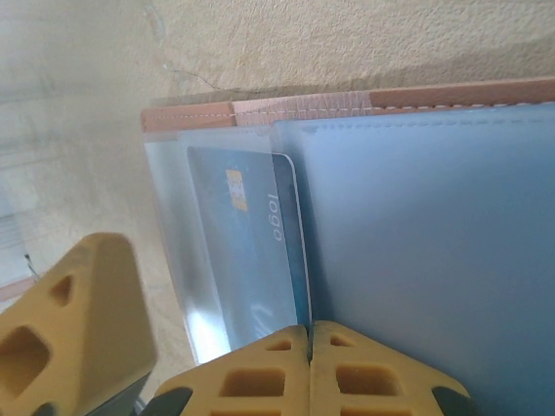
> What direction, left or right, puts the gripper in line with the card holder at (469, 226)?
right
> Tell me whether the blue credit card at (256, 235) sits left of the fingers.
Yes.
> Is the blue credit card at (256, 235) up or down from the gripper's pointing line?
up
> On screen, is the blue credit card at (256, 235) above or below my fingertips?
Above.
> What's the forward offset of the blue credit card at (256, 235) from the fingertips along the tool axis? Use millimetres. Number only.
16
